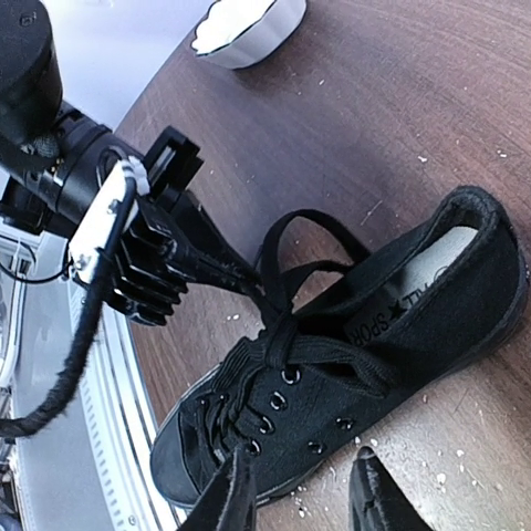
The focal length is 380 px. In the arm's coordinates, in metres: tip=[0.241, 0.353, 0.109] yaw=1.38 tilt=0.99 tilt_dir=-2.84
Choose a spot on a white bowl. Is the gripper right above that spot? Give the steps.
White bowl: at (249, 22)
Going straight down, the gripper lands at: (417, 437)
Offset right in the picture ≈ -0.074 m
Offset up in the picture ≈ 0.333 m
Picture right, in the arm's axes = (cos(yaw), sin(yaw)) = (cos(1.38), sin(1.38)) = (0.190, 0.982)
Picture up, in the arm's axes = (-sin(yaw), cos(yaw)) = (-0.982, 0.190)
Move = offset right * picture right + offset up * picture up = -0.074 * (0.190, 0.982) + 0.333 * (-0.982, 0.190) = (-0.341, -0.009) m
Goal = tip + move = (0.241, 0.353) + (-0.341, -0.009) = (-0.100, 0.344) m
Distance to move = sqrt((-0.341)^2 + (-0.009)^2) = 0.341 m
Lined up (within 0.02 m)? 0.341 >= 0.02, so no
